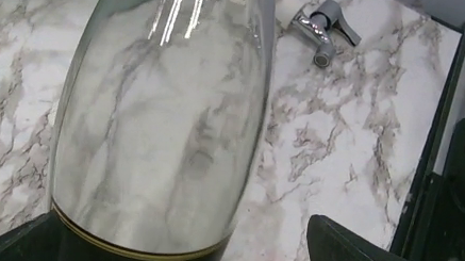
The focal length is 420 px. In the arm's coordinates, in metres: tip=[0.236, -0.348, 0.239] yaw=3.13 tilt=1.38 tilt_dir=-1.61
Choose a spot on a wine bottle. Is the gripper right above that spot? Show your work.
Wine bottle: at (162, 109)
Where the gripper would land: (183, 225)
Gap right in the image ≈ -0.010 m
Gap up in the image ≈ 0.028 m
Image right, in the arm's axes = (cos(yaw), sin(yaw)) = (cos(3.13), sin(3.13)) = (-1.000, 0.012)
Image up, in the arm's axes = (-sin(yaw), cos(yaw)) = (-0.012, -1.000)
Move = gap right × image right + gap up × image up = -0.010 × (-1.000, 0.012) + 0.028 × (-0.012, -1.000) = (0.010, -0.028) m
Target = tip + move = (0.236, -0.348) + (0.010, -0.028) = (0.246, -0.376) m
Distance to move = √(0.010² + (-0.028)²) = 0.030 m
Lined up (within 0.02 m)? 0.030 ≥ 0.02, so no
